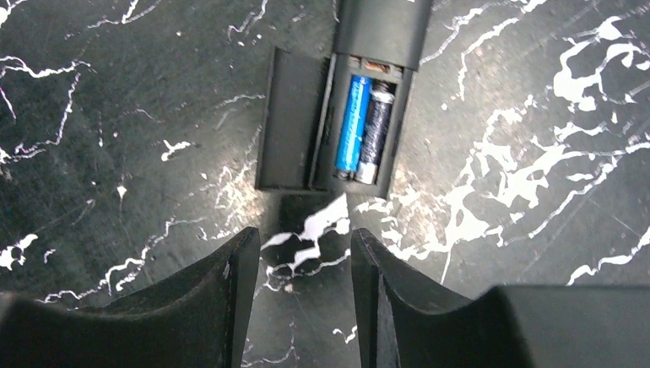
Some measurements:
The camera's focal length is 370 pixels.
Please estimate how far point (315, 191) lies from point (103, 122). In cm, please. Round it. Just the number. 11
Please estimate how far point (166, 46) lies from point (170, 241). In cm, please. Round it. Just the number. 10
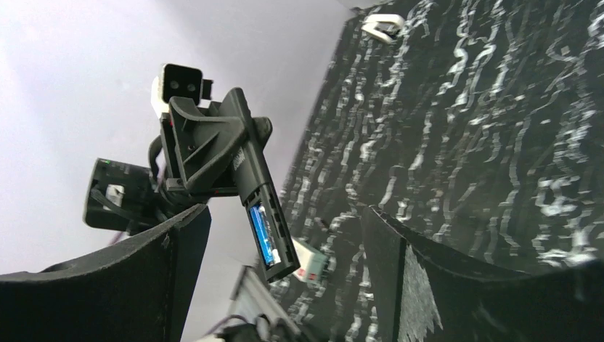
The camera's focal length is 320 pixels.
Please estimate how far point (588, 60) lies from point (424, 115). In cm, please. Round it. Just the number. 20
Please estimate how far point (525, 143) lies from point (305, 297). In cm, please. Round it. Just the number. 43
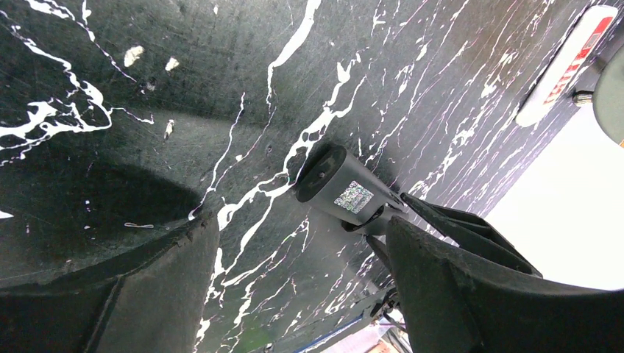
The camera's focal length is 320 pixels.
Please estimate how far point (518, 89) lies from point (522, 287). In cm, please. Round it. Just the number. 34
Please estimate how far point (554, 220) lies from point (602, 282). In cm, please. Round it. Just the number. 15
